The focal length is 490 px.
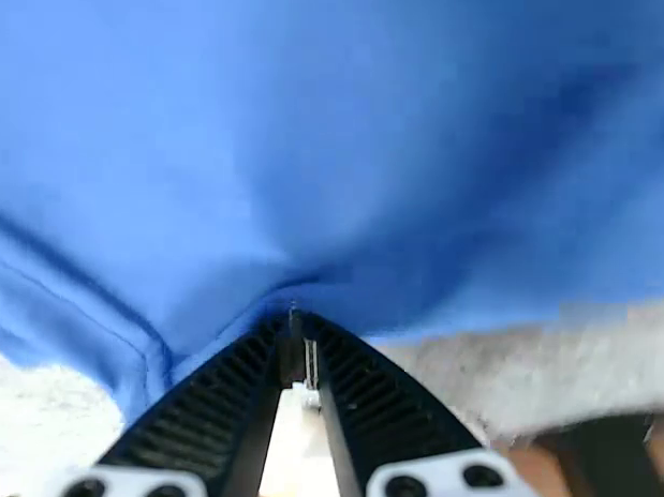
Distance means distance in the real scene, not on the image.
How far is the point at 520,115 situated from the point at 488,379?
0.12 metres

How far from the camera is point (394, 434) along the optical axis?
87mm

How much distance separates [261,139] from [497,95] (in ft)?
0.17

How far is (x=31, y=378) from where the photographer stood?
167 millimetres

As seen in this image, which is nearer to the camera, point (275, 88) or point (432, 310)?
point (275, 88)

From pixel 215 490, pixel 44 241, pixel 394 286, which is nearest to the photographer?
pixel 215 490

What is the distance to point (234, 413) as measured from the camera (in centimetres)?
9.3

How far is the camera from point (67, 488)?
0.07 metres

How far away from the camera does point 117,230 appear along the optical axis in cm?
12.4

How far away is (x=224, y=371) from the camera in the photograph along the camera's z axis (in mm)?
104

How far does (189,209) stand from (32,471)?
182 millimetres

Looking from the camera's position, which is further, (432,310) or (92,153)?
(432,310)

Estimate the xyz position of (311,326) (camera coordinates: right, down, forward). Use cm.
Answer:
(-0.5, 2.0, 12.5)

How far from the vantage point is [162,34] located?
0.291 feet

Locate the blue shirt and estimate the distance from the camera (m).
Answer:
(345, 135), 0.110 m

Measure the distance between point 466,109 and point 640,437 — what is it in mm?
221

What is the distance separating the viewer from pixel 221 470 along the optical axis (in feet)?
0.26

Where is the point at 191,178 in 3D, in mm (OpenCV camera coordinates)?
(-33, -17, 114)
